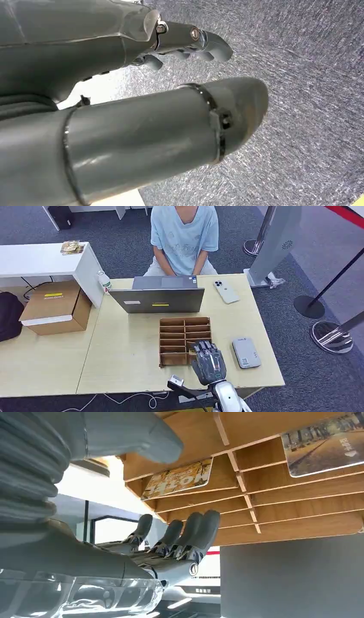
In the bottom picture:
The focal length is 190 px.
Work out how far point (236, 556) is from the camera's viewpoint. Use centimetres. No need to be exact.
Roughly 30 centimetres.
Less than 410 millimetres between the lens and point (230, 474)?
Yes.
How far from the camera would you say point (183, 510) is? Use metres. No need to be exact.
Estimated at 0.24 metres.
